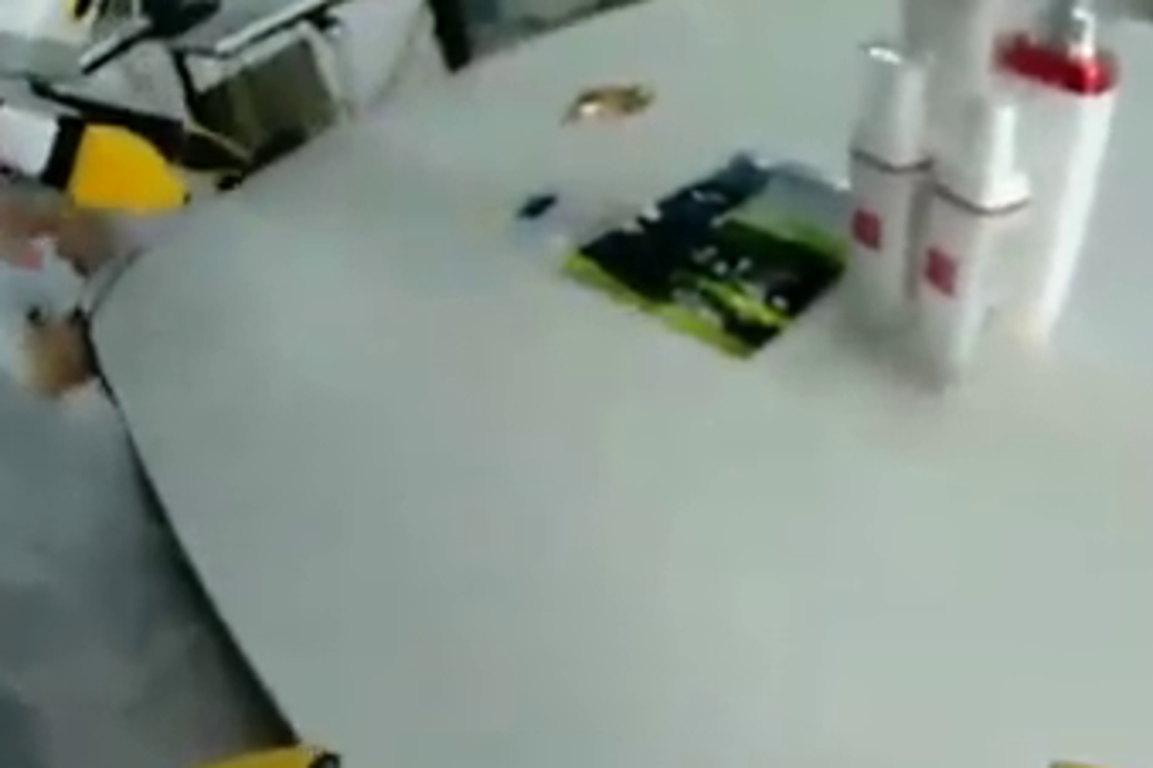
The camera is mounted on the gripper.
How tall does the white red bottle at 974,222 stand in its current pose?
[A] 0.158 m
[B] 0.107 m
B

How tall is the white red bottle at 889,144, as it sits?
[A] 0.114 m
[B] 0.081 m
A

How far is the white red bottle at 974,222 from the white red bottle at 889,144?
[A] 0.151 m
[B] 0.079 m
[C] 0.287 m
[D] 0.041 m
D

